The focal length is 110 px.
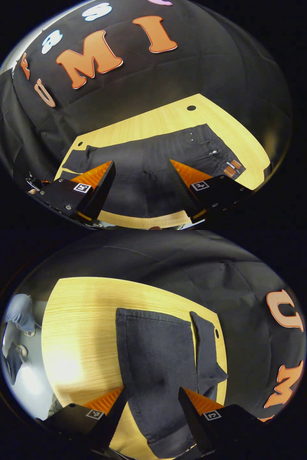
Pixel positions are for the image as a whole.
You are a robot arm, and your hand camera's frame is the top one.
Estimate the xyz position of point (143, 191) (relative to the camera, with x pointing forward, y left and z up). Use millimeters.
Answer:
(224, 16, -260)

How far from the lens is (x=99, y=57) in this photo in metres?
0.380

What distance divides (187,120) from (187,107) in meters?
0.120

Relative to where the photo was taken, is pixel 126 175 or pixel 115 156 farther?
pixel 115 156

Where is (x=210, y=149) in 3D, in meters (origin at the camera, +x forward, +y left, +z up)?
(0.295, -0.200, -0.129)

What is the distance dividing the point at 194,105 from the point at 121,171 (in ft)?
1.838

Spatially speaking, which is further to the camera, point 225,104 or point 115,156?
point 225,104

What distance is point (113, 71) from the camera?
0.457 m

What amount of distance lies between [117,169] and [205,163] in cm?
32.0

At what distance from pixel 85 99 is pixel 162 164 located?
0.592m

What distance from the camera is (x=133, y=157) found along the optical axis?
1.239 feet

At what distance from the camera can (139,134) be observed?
0.519 meters

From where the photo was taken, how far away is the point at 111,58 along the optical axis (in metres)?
0.403

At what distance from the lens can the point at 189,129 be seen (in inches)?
16.89

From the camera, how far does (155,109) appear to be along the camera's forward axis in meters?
0.687

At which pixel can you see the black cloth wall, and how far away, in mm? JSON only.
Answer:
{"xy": [137, 89], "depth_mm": 565}

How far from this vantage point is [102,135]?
613mm

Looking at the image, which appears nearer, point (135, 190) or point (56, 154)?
point (135, 190)
